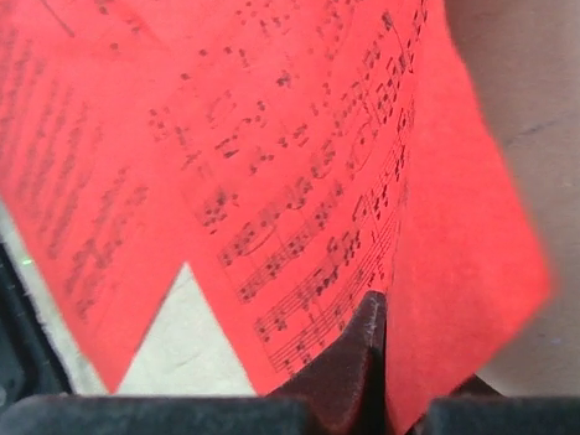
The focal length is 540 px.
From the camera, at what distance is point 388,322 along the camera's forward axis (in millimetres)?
113

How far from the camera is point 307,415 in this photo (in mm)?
37

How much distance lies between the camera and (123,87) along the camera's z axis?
0.939 ft

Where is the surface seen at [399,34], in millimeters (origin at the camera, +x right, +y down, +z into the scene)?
(35, -58, 171)

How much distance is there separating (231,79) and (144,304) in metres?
0.12

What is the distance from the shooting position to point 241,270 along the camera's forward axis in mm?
232

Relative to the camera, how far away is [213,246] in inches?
9.58

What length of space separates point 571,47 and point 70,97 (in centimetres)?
27.0

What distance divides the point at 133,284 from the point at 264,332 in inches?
3.65

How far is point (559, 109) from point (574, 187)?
0.02 meters

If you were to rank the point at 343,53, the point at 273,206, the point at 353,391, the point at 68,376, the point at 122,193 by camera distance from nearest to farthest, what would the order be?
the point at 353,391, the point at 343,53, the point at 273,206, the point at 122,193, the point at 68,376

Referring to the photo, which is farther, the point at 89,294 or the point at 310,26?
the point at 89,294

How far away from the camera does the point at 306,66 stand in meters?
0.20

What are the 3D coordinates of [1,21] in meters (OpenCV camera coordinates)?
(-0.174, -0.120, 0.375)

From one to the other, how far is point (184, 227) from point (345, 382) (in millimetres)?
184

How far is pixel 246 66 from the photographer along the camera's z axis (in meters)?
0.23

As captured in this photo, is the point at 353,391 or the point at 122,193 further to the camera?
the point at 122,193

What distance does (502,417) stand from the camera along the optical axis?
31 millimetres

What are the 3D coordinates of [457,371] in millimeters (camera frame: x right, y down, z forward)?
(28, 26, 85)

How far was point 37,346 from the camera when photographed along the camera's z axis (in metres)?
0.36

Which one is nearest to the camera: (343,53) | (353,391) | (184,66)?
(353,391)

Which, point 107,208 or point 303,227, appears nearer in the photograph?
point 303,227

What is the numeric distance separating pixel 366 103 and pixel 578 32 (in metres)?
0.07
